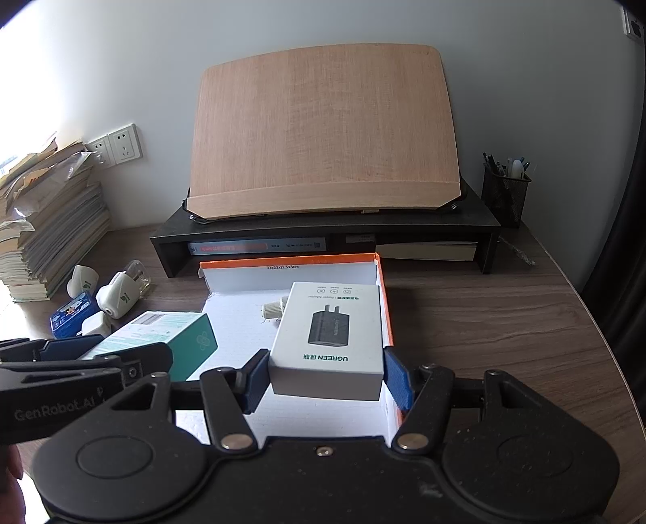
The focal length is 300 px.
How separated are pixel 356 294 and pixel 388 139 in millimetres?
287

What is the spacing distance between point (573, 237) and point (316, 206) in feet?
2.067

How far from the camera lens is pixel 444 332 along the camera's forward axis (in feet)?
1.015

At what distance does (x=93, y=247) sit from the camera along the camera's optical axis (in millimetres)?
581

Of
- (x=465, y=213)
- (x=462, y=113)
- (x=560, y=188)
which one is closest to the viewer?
(x=465, y=213)

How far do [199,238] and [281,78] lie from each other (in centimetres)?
26.9

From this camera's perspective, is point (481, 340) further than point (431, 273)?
No

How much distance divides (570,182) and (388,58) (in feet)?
1.523

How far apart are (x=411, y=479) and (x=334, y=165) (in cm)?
38.5

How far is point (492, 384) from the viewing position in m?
0.076

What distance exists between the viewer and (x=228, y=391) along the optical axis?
0.081 meters

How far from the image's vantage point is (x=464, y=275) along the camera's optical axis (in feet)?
1.239

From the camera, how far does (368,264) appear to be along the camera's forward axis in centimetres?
35.4

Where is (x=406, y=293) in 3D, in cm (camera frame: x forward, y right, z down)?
(36.4, 10.1, 1.3)

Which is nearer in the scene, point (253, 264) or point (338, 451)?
point (338, 451)

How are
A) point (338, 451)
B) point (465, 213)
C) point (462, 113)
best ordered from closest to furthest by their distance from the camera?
point (338, 451) → point (465, 213) → point (462, 113)

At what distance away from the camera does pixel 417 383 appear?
9.2cm

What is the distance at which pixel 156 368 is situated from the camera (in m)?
0.139

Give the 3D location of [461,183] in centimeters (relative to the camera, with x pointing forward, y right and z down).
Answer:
(35.0, 17.8, -12.9)

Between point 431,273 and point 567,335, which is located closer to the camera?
point 567,335

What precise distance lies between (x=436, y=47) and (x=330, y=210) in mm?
349

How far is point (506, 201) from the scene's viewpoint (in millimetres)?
441

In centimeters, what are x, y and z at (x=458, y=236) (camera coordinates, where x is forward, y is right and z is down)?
(37.0, 17.7, -6.1)
